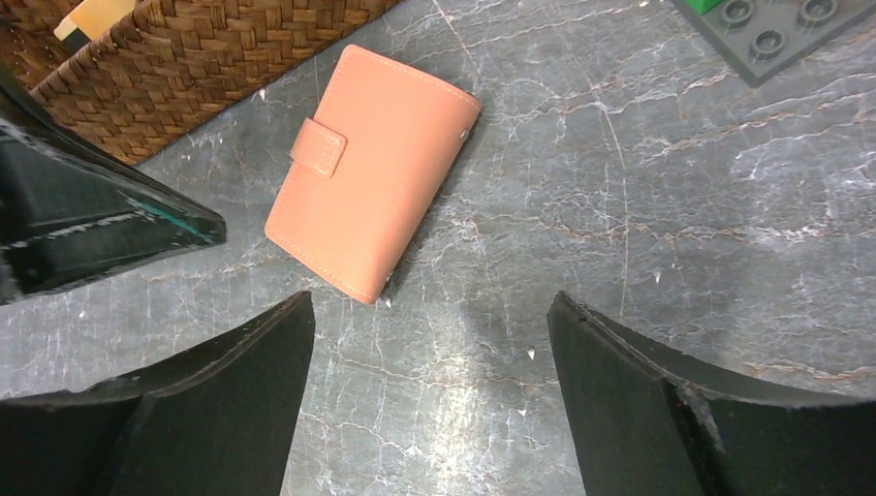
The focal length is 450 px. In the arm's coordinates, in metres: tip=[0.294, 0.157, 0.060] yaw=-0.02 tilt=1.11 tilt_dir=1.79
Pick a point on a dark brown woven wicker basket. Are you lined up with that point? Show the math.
Dark brown woven wicker basket: pixel (190, 54)
Going straight down, the gripper lands at: (483, 305)
Gap right in the picture ≈ -0.141 m
Gap up in the picture ≈ 0.132 m
Picture right, in the arm's axes = (cos(yaw), sin(yaw)) = (cos(-0.02), sin(-0.02)) = (1.000, -0.020)
Picture up, in the arm's axes = (-sin(yaw), cos(yaw)) = (0.020, 1.000)
Move = gap right × picture right + gap up × picture up = -0.141 × (1.000, -0.020) + 0.132 × (0.020, 1.000) = (-0.138, 0.135) m
Target = tip + move = (0.294, 0.157) + (-0.138, 0.135) = (0.156, 0.292) m
Distance to move = √((-0.138)² + 0.135²) = 0.193 m
Lined up (within 0.02 m)? 0.193 ≥ 0.02, so no
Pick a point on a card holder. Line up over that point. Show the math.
Card holder: pixel (381, 138)
Going straight down, the gripper lands at: (483, 305)
Gap right in the picture ≈ -0.039 m
Gap up in the picture ≈ 0.075 m
Picture right, in the arm's axes = (cos(yaw), sin(yaw)) = (cos(-0.02), sin(-0.02)) = (1.000, -0.020)
Picture up, in the arm's axes = (-sin(yaw), cos(yaw)) = (0.020, 1.000)
Move = gap right × picture right + gap up × picture up = -0.039 × (1.000, -0.020) + 0.075 × (0.020, 1.000) = (-0.037, 0.076) m
Target = tip + move = (0.294, 0.157) + (-0.037, 0.076) = (0.257, 0.233) m
Distance to move = √((-0.037)² + 0.076²) = 0.085 m
Lined up to begin with (within 0.02 m)? 0.085 ≥ 0.02, so no
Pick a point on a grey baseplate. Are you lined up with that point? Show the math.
Grey baseplate: pixel (764, 33)
Going straight down, the gripper lands at: (483, 305)
Gap right in the picture ≈ 0.109 m
Gap up in the picture ≈ 0.090 m
Picture right, in the arm's axes = (cos(yaw), sin(yaw)) = (cos(-0.02), sin(-0.02)) = (1.000, -0.020)
Picture up, in the arm's axes = (-sin(yaw), cos(yaw)) = (0.020, 1.000)
Move = gap right × picture right + gap up × picture up = 0.109 × (1.000, -0.020) + 0.090 × (0.020, 1.000) = (0.111, 0.088) m
Target = tip + move = (0.294, 0.157) + (0.111, 0.088) = (0.405, 0.245) m
Distance to move = √(0.111² + 0.088²) = 0.142 m
Lined up (within 0.02 m)? 0.142 ≥ 0.02, so no
